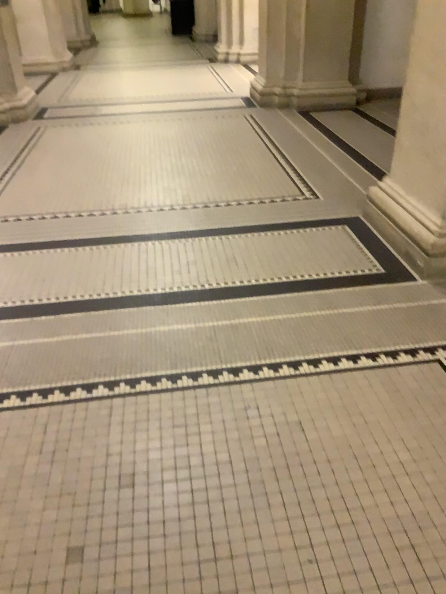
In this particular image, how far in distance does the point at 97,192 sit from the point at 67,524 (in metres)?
2.73

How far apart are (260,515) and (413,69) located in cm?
230

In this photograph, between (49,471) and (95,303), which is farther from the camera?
(95,303)

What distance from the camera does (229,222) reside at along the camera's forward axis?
3.17 meters

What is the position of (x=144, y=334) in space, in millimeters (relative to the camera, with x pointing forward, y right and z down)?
(2182, -341, 191)

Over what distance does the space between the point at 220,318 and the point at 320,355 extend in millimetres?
499

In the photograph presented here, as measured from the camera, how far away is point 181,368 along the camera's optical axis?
1971 millimetres

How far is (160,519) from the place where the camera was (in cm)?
141

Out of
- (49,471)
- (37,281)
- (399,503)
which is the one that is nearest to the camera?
(399,503)

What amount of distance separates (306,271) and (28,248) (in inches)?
64.1

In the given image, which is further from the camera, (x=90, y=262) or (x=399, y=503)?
(x=90, y=262)

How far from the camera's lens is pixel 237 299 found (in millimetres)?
2393

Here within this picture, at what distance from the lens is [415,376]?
190 centimetres

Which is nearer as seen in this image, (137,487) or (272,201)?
(137,487)

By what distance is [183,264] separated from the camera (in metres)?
2.69

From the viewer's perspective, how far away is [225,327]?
2.20m

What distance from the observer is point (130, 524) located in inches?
55.3

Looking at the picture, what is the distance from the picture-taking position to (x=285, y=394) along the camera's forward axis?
1.83m

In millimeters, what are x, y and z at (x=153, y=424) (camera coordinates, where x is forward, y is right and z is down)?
(1719, -237, 463)

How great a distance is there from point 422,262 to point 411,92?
894 millimetres

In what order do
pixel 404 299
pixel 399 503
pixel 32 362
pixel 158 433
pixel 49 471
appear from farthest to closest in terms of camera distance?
pixel 404 299 → pixel 32 362 → pixel 158 433 → pixel 49 471 → pixel 399 503

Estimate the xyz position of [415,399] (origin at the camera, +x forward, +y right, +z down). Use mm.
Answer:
(1794, 697, 391)

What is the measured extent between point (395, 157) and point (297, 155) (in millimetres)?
1665
